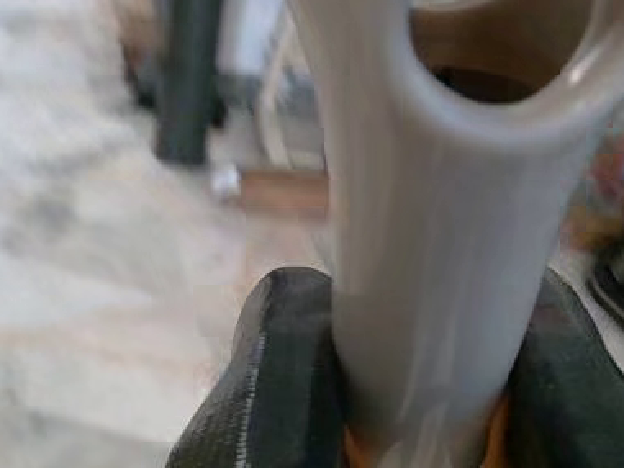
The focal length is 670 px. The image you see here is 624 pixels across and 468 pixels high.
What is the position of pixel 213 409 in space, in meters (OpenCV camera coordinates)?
(-0.009, 0.017, 0.065)

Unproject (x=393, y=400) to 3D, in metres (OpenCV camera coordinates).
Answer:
(0.008, 0.017, 0.068)

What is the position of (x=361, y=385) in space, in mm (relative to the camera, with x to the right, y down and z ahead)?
(5, 16, 69)

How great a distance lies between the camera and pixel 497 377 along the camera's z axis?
0.07 meters

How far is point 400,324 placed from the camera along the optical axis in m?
0.06

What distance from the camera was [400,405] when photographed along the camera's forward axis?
6.8 cm

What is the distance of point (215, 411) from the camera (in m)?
0.07

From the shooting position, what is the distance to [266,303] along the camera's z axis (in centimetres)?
7.9

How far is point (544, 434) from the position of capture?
0.06m

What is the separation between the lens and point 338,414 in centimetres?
6.5

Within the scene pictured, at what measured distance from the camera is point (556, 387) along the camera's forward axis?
65mm

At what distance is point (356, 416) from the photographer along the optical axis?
0.07 m
